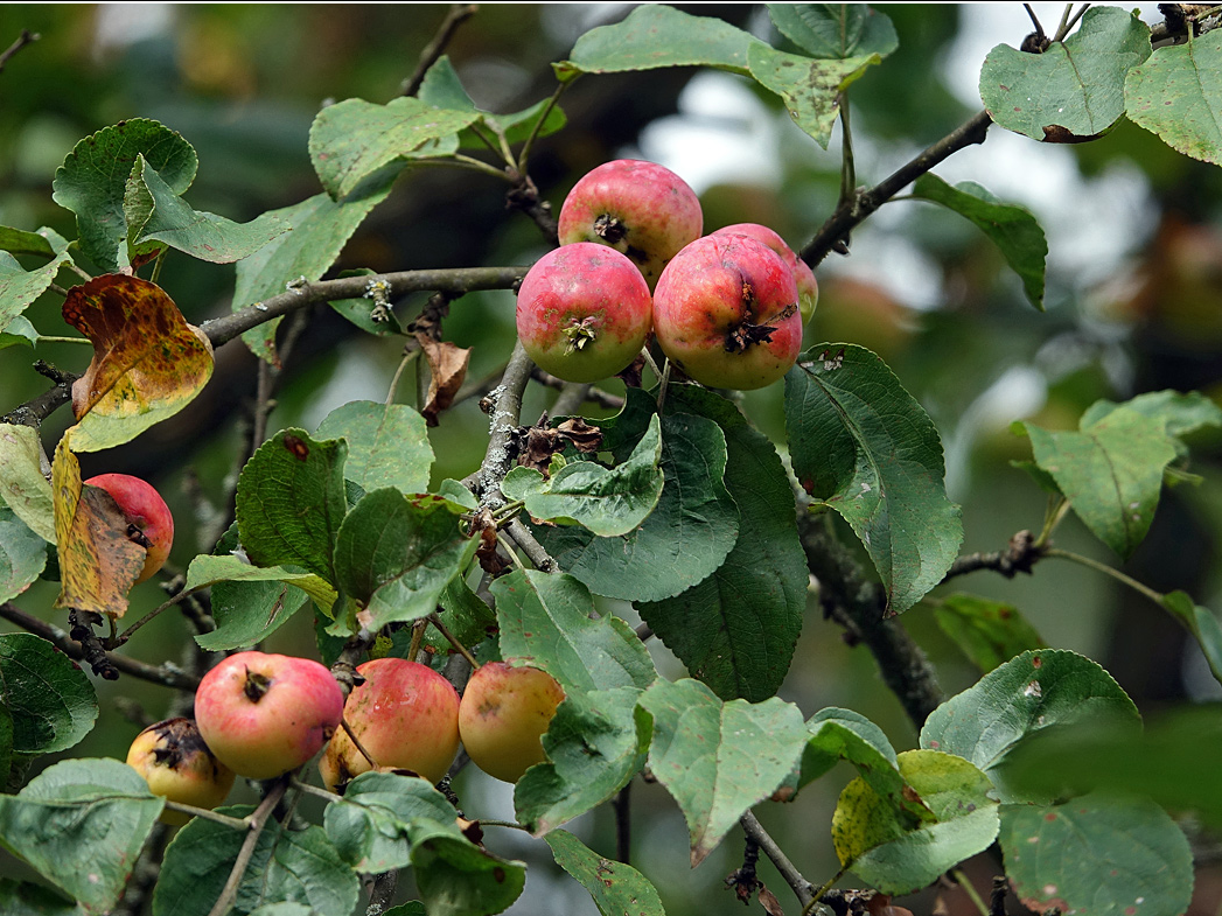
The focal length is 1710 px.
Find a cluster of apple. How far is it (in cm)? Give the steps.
Position in the image: (316, 714)
Edges: (133, 745), (563, 699)
Apparent size = sqrt((563 - 133)^2 + (745 - 699)^2) = 432 px
Real size ≈ 10.6 cm
Depth = focal length * real size / apparent size = 1710 * 10.6 / 432 = 42.0 cm
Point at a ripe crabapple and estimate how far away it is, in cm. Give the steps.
Position in the image: (730, 313)
Edges: (688, 244), (770, 383)
Apparent size = sqrt((770 - 688)^2 + (383 - 244)^2) = 161 px
Real size ≈ 4.3 cm
Depth = focal length * real size / apparent size = 1710 * 4.3 / 161 = 45.7 cm
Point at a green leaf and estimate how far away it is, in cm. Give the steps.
Position in the image: (752, 573)
Edges: (740, 694), (742, 414)
Apparent size = sqrt((742 - 740)^2 + (694 - 414)^2) = 280 px
Real size ≈ 8.0 cm
Depth = focal length * real size / apparent size = 1710 * 8.0 / 280 = 48.9 cm
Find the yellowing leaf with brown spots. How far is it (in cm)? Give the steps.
Position in the image: (90, 539)
Edges: (63, 433), (112, 615)
Apparent size = sqrt((112 - 63)^2 + (615 - 433)^2) = 188 px
Real size ≈ 4.7 cm
Depth = focal length * real size / apparent size = 1710 * 4.7 / 188 = 42.8 cm
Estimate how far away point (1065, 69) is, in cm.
50.1
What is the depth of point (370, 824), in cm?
38.6
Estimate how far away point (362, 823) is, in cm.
38.7
